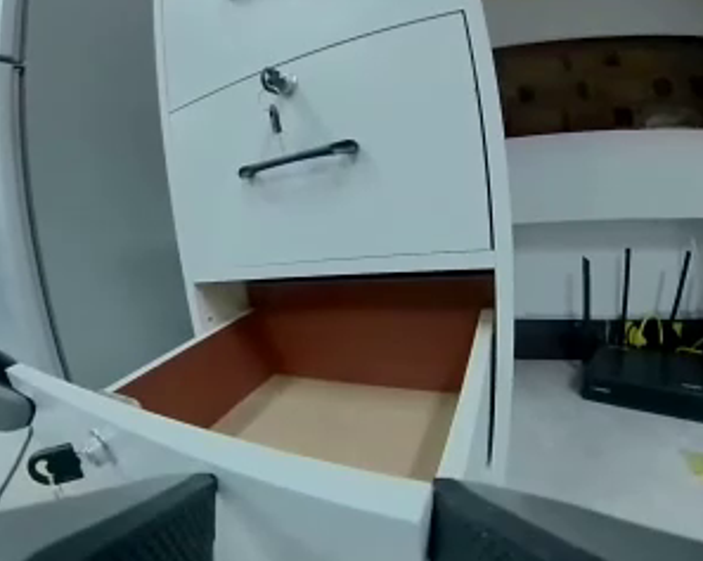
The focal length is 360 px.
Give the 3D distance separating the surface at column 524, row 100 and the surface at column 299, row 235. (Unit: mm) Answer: About 645 millimeters.
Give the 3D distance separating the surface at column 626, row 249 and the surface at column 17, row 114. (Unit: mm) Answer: About 1102 millimeters.
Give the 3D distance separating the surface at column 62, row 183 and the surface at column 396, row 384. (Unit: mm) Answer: About 643 millimeters.
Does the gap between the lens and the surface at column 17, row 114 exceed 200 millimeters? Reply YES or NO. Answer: YES.
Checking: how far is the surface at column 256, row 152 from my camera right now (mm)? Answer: About 306 millimeters.
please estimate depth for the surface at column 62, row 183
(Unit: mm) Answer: About 512 millimeters.
